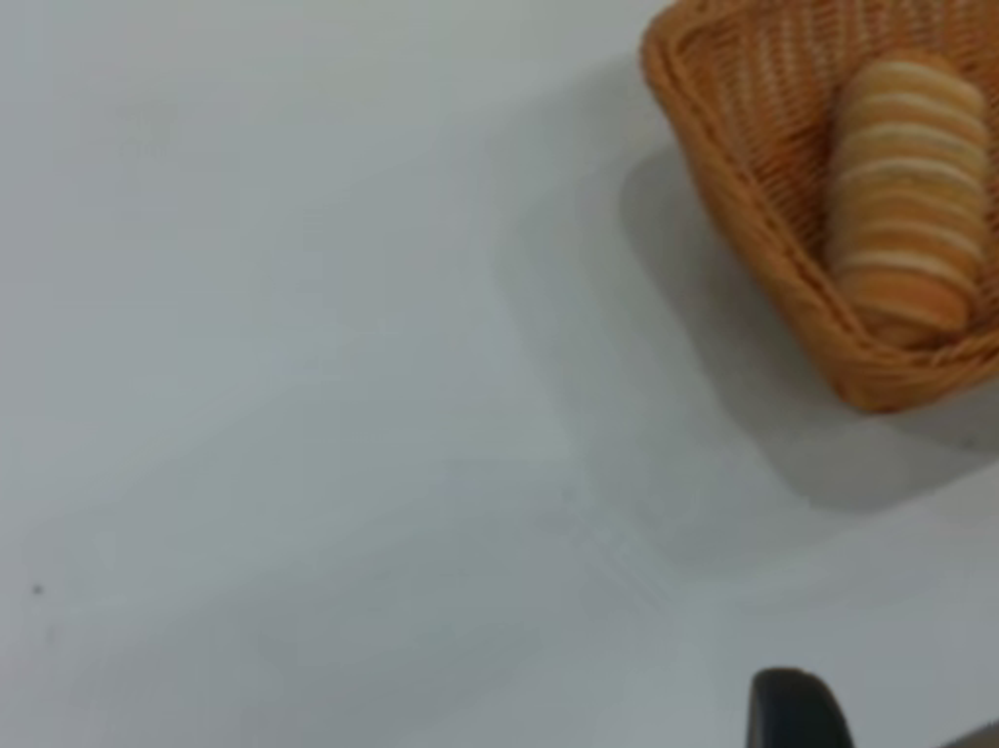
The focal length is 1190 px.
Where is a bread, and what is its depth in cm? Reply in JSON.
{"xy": [910, 196], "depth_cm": 47.8}
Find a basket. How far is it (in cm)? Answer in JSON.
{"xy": [710, 159], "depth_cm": 46.0}
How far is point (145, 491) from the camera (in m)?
0.49
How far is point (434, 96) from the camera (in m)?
0.60
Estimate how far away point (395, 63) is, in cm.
61.6
